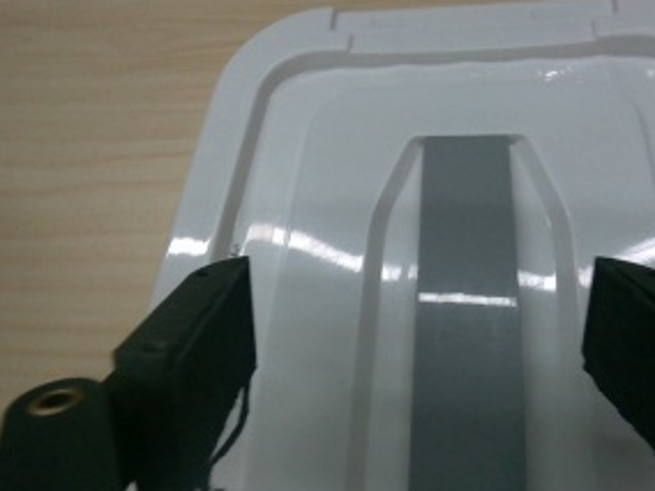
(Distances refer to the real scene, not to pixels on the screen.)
What's the spatial distance between pixel (561, 58) and pixel (448, 65)? No need to be exact.
4 centimeters
I wonder if pixel (384, 455) is further away from the camera than pixel (448, 65). Reply YES or NO.
NO
Compared with pixel (573, 5), is pixel (58, 54) farther from the camera? Reply YES or NO.
YES
distance from camera to pixel (561, 58)? No need to be exact.
15 centimeters
How far from the camera would you say pixel (563, 215) is? No need to be exact.
13 centimeters
